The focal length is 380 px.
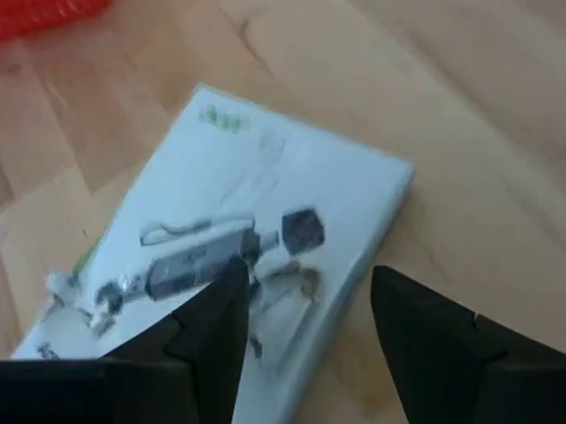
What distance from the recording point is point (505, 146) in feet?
0.517

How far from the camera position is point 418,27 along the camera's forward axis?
7.28 inches

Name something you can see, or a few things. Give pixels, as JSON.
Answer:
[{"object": "dark hardware", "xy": [205, 259]}]

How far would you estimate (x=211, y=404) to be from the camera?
0.221 feet

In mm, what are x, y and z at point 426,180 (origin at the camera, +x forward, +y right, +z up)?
(158, 59, 13)

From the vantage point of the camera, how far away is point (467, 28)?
181 millimetres

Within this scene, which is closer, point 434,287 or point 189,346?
point 189,346

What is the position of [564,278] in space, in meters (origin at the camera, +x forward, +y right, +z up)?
(0.134, 0.099, -0.023)

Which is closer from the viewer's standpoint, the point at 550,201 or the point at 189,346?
the point at 189,346

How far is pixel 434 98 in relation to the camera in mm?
172

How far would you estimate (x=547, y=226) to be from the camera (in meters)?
0.142

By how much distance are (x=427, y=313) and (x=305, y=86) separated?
13.5cm

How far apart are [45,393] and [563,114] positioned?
19.3 centimetres

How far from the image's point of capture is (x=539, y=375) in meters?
0.048

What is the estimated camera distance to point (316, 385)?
13.3 cm

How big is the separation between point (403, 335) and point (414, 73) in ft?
0.439

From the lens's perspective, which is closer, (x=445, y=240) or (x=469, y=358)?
(x=469, y=358)

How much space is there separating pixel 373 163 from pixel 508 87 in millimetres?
78
